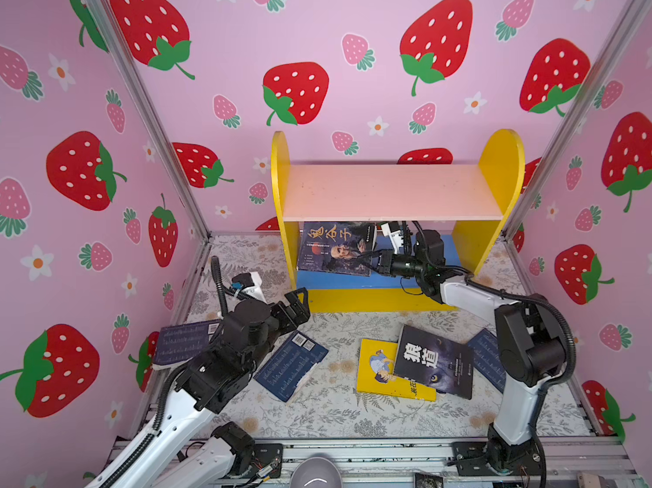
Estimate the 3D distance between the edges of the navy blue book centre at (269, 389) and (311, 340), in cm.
17.6
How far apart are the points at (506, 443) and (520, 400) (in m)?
0.136
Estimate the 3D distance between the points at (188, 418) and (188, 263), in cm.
85.3
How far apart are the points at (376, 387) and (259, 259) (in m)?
0.605
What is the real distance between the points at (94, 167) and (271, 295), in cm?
57.2
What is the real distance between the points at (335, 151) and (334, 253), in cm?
35.4
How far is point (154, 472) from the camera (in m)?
0.433
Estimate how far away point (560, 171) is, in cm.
100.4
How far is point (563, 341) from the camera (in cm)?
53.2
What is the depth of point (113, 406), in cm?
77.5
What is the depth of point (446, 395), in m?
0.848
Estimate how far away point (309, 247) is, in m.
0.915
